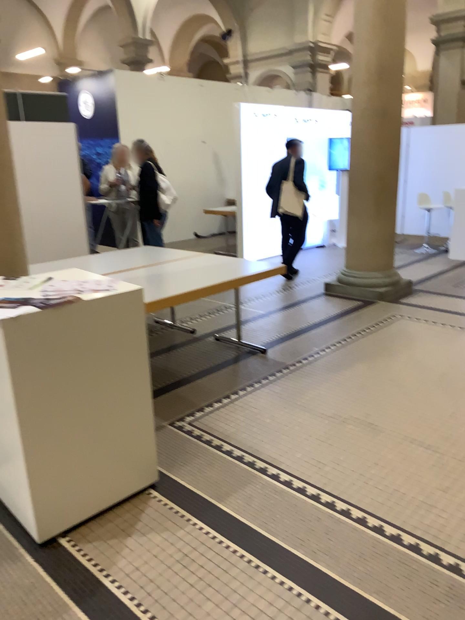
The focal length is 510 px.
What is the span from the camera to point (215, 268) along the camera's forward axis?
12.1ft

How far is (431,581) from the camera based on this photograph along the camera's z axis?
1.88 meters

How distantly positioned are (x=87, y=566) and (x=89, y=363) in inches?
31.2

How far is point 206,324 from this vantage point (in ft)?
15.9

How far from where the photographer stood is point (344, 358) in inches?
157

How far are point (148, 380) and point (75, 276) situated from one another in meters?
0.64

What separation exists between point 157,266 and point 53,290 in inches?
60.7

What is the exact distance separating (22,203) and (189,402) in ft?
7.16

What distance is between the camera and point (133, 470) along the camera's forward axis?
239 cm

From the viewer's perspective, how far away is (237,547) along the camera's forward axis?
208cm

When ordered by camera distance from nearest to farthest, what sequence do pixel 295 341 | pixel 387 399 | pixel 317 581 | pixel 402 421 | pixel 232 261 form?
pixel 317 581
pixel 402 421
pixel 387 399
pixel 232 261
pixel 295 341

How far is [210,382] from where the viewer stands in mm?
3658

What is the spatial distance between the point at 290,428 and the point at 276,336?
1.58 metres

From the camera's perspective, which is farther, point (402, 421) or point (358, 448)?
point (402, 421)

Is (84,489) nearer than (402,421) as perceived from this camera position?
Yes

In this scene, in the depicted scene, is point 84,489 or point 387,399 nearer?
point 84,489

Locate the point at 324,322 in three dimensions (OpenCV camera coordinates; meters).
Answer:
(0.86, 0.13, 4.84)

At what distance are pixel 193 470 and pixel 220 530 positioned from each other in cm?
46

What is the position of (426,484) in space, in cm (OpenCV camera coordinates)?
(91, 83, 243)

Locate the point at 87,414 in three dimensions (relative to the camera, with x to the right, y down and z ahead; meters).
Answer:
(-0.61, 0.45, 2.16)

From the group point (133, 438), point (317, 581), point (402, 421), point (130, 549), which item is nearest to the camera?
point (317, 581)

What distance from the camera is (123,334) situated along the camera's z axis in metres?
2.21

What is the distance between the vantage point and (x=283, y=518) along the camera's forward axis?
2240mm
